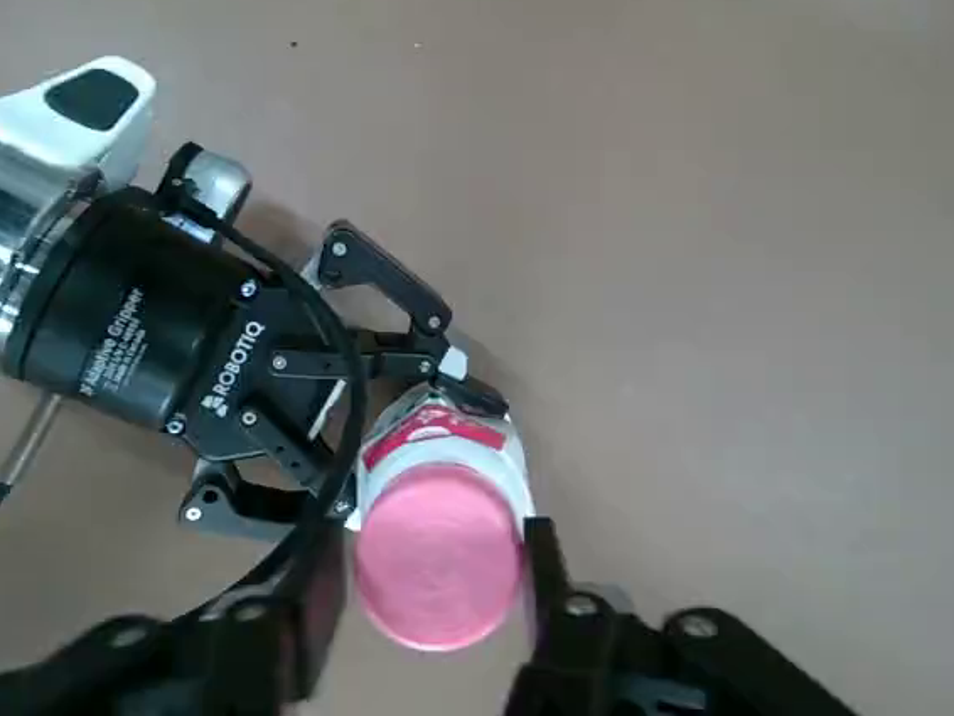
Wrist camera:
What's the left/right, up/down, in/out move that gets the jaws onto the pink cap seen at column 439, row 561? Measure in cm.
0.1 centimeters right, then 0.2 centimeters down, then 0.4 centimeters back
